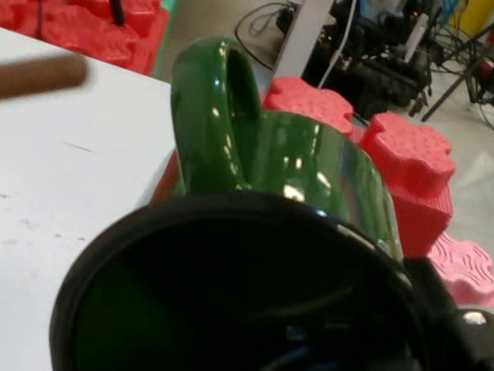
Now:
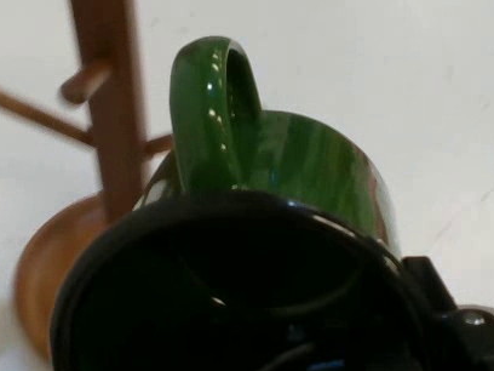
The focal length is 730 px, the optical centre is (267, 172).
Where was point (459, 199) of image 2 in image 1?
out of view
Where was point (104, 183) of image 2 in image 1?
out of view
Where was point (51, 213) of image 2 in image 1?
out of view
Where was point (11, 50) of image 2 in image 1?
out of view
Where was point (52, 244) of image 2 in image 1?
out of view
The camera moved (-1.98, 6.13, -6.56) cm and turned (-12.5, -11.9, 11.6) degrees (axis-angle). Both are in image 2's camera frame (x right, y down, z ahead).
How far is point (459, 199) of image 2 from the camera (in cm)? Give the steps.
Match in image 1: out of view, so can't triangulate
Depth ≈ 52.6 cm
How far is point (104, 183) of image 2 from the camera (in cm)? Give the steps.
Match in image 1: out of view, so can't triangulate
Depth ≈ 35.7 cm
